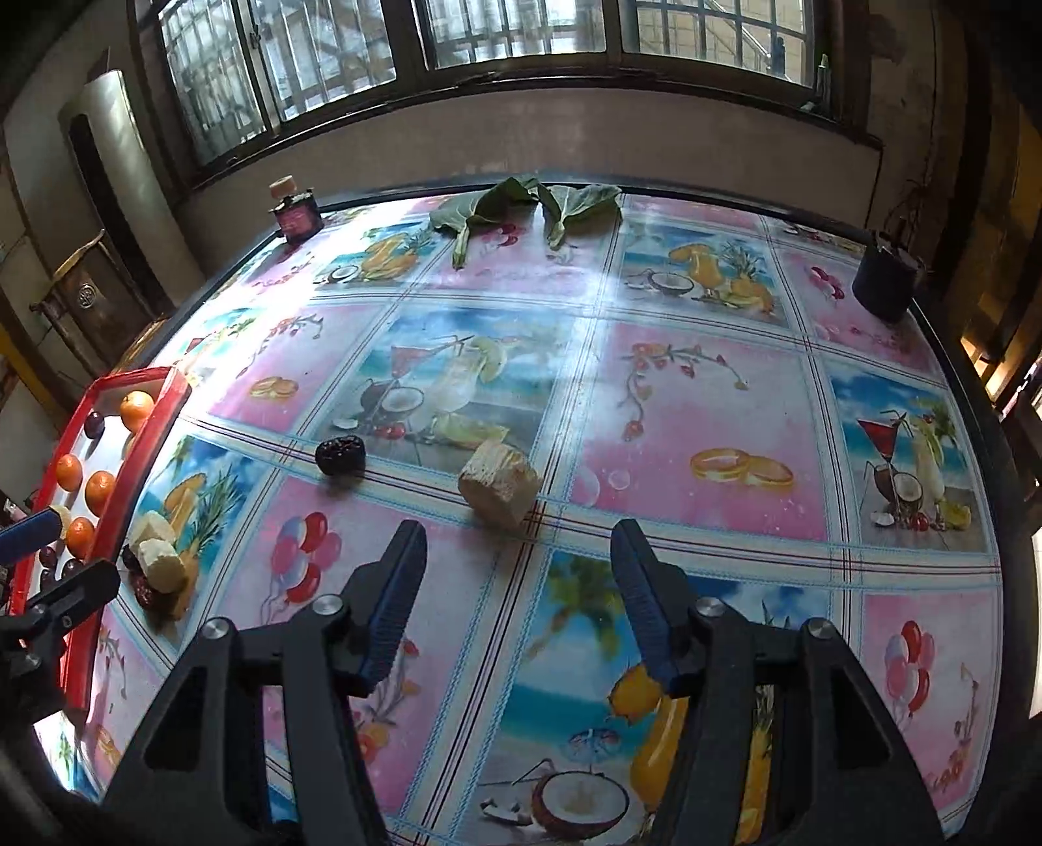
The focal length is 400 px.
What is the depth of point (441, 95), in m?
0.819
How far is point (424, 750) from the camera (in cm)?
11.0
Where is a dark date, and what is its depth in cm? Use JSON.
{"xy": [339, 453], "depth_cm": 18.0}
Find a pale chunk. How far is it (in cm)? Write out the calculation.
Position in the image: (499, 483)
Edge pixels: (463, 467), (533, 503)
Size in pixels = sqrt((533 - 463)^2 + (503 - 467)^2) = 79 px
Real size: about 3.0 cm
Depth = focal length * real size / size in pixels = 400 * 3.0 / 79 = 15.2 cm
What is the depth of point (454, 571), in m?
0.154
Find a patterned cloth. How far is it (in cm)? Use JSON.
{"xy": [684, 404], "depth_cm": 19.3}
